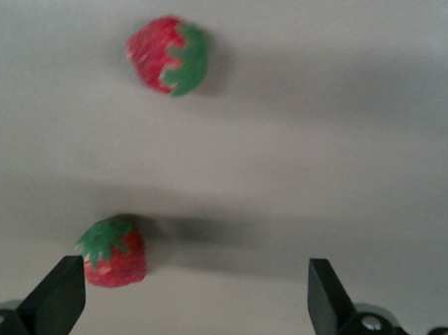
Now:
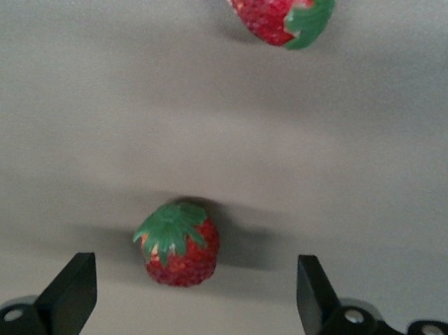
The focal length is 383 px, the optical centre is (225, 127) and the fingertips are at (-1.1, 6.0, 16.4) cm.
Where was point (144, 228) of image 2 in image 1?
[81, 239]
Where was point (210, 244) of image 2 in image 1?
[134, 251]
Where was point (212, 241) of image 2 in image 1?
[136, 248]
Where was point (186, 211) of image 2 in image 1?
[114, 224]
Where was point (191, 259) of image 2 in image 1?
[116, 264]
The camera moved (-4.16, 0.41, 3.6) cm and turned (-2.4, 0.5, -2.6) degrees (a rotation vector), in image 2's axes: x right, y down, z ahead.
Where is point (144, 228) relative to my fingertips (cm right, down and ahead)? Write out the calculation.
In image 1: (81, 239)
Lens distortion: small
Corrected for the turn = (81, 239) rotated by (2.4, -0.5, 2.6) degrees = (74, 215)
Parallax in x = 74 - 144 = -70 px
Pixels from centre = 74 - 225 = -151 px
Depth = (focal length * move right - pixels from centre * move ahead) / parallax = (383 * (-4.16) - (-151) * 3.6) / (-70) = (-1593.28 - (-543.6)) / (-70) = -1049.68 / (-70) = 15.0 cm
Right of the camera = (x - centre x) * depth / focal length = (144 - 225) * 15.0 / 383 = -3.2 cm
Down from the camera = (y - centre y) * depth / focal length = (228 - 127) * 15.0 / 383 = 4.0 cm
From the fingertips = (right, down, depth) - fingertips = (-3.2, 4.0, 15.0) - (-1.1, 6.0, 16.4) = (-2.1, -2.0, -1.4) cm
Between the fingers? no
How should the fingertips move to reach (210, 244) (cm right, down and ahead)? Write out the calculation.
In image 1: (134, 251)
Lens distortion: small
Corrected for the turn = (134, 251) rotated by (2.4, -0.5, 2.6) degrees = (126, 229)
Parallax in x = 126 - 210 = -84 px
Pixels from centre = 126 - 225 = -99 px
Depth = (focal length * move right - pixels from centre * move ahead) / parallax = (383 * (-4.16) - (-99) * 3.6) / (-84) = (-1593.28 - (-356.4)) / (-84) = -1236.88 / (-84) = 14.7 cm
Right of the camera = (x - centre x) * depth / focal length = (210 - 225) * 14.7 / 383 = -0.6 cm
Down from the camera = (y - centre y) * depth / focal length = (244 - 127) * 14.7 / 383 = 4.5 cm
From the fingertips = (right, down, depth) - fingertips = (-0.6, 4.5, 14.7) - (-1.1, 6.0, 16.4) = (0.5, -1.5, -1.7) cm
Between the fingers? maybe
